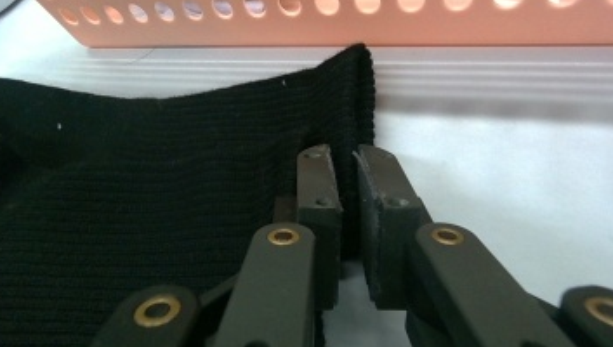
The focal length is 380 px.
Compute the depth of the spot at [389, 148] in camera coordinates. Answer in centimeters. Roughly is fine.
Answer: Somewhere near 12 centimeters.
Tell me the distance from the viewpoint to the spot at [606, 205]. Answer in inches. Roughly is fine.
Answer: Estimated at 4 inches.
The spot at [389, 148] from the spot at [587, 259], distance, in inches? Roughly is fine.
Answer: About 2 inches.
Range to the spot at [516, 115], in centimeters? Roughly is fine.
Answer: I'd estimate 12 centimeters.
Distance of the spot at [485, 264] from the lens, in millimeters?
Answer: 62 millimeters or so.
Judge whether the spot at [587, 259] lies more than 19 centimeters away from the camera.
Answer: nope
